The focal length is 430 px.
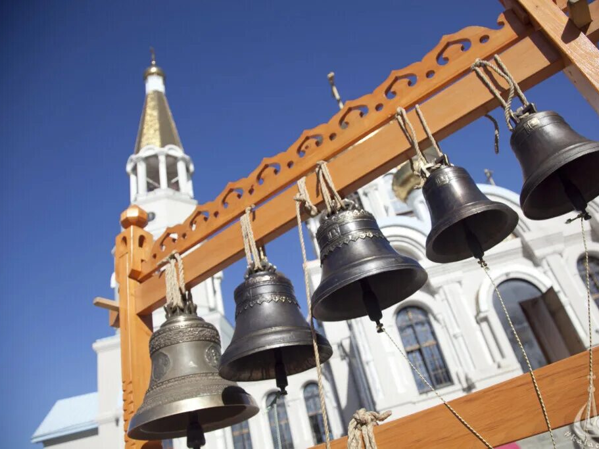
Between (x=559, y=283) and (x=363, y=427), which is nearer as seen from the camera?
(x=363, y=427)

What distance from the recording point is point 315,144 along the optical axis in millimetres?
2944

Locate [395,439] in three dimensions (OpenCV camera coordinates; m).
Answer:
(0.41, 0.92, 1.83)

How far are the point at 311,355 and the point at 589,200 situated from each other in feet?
5.77

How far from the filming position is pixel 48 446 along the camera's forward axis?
51.2 ft

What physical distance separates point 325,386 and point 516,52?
1480 centimetres

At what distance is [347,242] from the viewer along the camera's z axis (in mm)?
2159

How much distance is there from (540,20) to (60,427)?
18614 mm

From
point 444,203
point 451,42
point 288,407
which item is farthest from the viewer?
point 288,407

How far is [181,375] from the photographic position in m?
2.62

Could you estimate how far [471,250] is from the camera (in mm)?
2328

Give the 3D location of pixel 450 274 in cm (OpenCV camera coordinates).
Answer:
(418, 139, 1187)

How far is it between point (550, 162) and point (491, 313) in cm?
1024

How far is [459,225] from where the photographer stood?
257 cm

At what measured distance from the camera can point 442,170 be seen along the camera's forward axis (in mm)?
2401

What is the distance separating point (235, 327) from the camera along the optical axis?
2427 mm

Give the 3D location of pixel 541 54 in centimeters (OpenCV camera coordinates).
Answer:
(135, -95, 239)

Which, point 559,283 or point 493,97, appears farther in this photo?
point 559,283

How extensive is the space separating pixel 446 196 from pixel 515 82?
76cm

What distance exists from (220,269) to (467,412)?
1.99 m

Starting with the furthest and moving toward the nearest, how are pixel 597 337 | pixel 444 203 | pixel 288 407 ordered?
pixel 288 407 → pixel 597 337 → pixel 444 203

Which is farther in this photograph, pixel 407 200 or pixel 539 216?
pixel 407 200

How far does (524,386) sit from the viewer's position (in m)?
1.71
